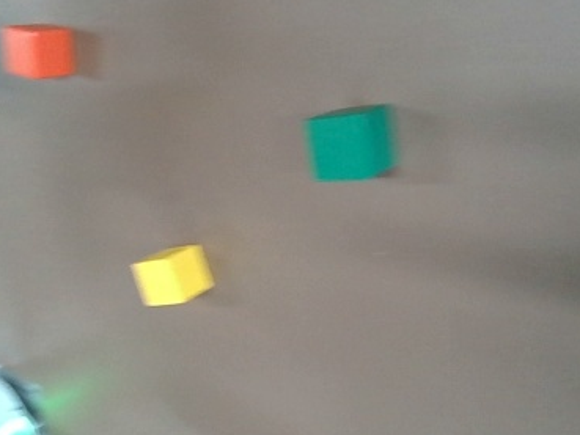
Measured from the camera, the point at (275, 416) sits behind the point at (316, 192) by 11.5 centimeters.
Relative to the camera, the point at (450, 57) sits at a depth of 44.5 centimeters.
In camera coordinates, the point at (494, 264) has a depth of 47.0 centimeters.
Along the camera's viewing axis, the point at (433, 299) is 50.8 centimeters out.
Judging by eye, the point at (200, 33) is 56.3 centimeters from the camera.
